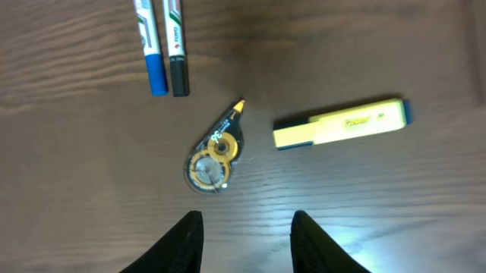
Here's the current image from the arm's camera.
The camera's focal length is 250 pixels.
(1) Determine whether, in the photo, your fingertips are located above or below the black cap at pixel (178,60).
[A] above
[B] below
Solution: B
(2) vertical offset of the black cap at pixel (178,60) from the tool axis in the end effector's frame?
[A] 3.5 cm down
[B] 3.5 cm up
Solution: B
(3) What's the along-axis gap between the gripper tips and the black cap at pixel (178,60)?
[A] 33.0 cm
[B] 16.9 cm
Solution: B
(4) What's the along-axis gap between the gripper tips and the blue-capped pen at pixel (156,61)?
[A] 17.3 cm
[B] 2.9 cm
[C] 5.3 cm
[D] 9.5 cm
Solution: A
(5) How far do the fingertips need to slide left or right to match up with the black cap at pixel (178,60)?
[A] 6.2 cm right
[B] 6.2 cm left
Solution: B
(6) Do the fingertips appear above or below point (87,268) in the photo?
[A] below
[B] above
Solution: B
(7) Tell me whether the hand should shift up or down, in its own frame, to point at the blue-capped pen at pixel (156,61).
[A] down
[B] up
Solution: B
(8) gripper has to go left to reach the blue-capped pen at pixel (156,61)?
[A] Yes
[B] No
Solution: A
